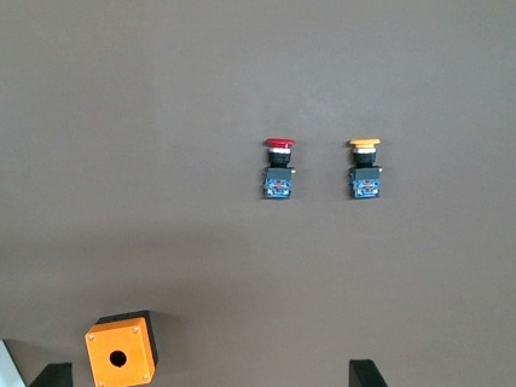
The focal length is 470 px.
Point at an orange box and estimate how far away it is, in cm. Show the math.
Position in the image: (120, 342)
Edges: (115, 315), (128, 386)
Apparent span = √((128 − 115)² + (386 − 315)²) = 72 px
Real span ≈ 9.6 cm
Depth = focal length × real span / apparent span = 470 × 9.6 / 72 = 62.7 cm
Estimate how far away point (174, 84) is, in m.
0.619
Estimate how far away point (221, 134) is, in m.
0.626
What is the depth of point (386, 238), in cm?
63.9
